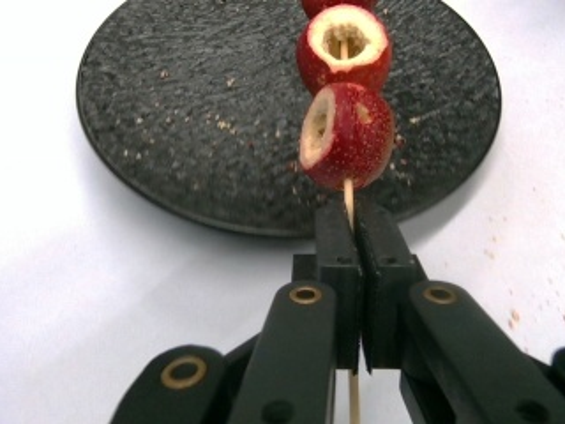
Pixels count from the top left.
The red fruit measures 0.9 inches across.
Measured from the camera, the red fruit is 3.4 inches away.
